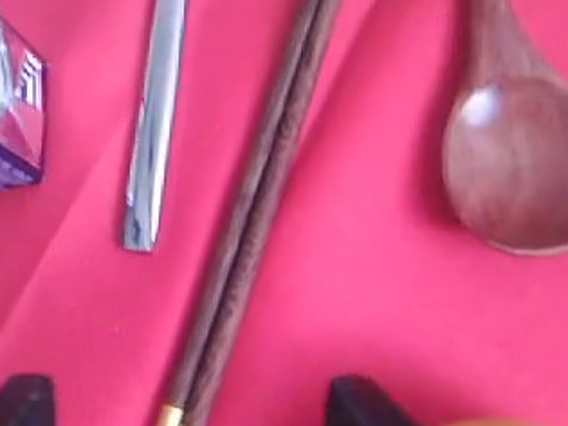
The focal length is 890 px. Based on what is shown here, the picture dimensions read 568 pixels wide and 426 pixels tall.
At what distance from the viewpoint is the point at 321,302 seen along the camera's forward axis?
0.25 m

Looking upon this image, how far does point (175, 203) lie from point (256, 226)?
28 millimetres

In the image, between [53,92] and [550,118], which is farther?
[53,92]

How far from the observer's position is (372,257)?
0.812 ft

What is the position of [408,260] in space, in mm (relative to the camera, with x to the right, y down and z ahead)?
(33, 13, 246)

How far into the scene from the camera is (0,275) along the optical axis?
0.27 m

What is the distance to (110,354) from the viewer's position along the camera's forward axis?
25.3cm

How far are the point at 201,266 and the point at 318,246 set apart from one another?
0.03 m

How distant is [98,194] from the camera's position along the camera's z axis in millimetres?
267

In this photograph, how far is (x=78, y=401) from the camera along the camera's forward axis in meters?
0.25

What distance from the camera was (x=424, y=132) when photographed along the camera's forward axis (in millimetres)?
253

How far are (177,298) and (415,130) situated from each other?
0.08 meters

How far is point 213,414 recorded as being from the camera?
245 millimetres

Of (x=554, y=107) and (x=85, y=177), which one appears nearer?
(x=554, y=107)

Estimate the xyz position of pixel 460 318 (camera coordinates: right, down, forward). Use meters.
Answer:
(0.046, 0.027, 0.240)

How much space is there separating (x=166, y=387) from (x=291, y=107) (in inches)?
3.43

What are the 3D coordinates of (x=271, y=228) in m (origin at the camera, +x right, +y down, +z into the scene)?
(-0.004, 0.004, 0.254)

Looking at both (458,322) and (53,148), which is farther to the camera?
(53,148)

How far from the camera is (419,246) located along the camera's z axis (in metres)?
0.25

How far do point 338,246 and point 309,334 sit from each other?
26mm

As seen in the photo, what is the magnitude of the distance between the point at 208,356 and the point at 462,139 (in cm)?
9.0
